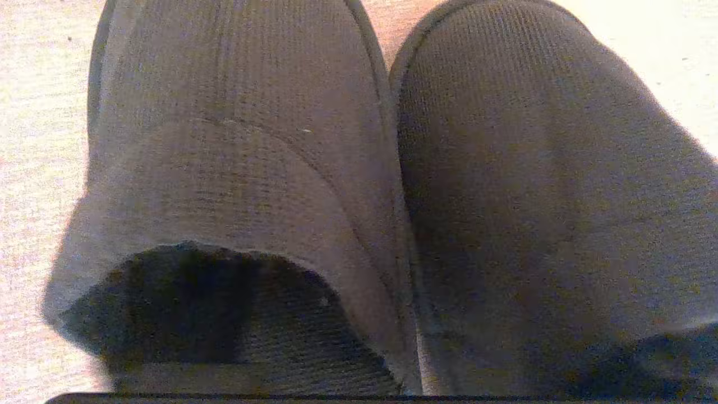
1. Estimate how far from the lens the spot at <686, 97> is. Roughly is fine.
187 mm, roughly.
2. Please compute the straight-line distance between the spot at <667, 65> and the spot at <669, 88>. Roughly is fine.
I get 13 mm.
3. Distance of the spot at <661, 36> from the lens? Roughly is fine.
About 192 mm from the camera.
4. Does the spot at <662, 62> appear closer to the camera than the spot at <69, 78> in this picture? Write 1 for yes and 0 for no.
0
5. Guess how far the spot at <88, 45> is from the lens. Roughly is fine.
I'd estimate 135 mm.
